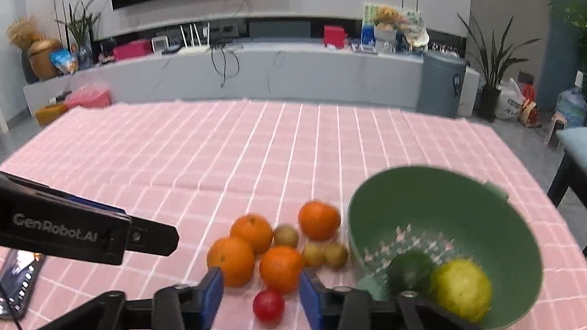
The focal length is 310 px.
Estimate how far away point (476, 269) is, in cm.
21.1
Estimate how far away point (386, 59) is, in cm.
149.7
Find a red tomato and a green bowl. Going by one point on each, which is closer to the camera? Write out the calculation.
Red tomato: pixel (268, 305), depth ≈ 24.8 cm
Green bowl: pixel (519, 229), depth ≈ 22.1 cm
Comparison: 22.1 < 24.8
Closer: green bowl
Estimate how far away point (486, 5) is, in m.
1.275
